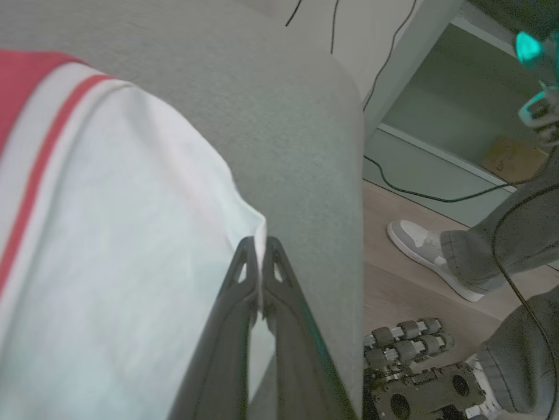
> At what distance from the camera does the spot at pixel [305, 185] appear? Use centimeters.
18.7 centimeters or so.
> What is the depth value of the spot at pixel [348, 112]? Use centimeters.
Maybe 28.0 centimeters.
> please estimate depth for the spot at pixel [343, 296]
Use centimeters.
About 15.3 centimeters from the camera.
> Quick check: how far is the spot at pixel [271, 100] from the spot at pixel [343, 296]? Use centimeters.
My estimate is 16.0 centimeters.
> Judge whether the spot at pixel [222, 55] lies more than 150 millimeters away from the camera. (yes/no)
Yes.
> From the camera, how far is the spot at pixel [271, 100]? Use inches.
I'd estimate 9.1 inches.
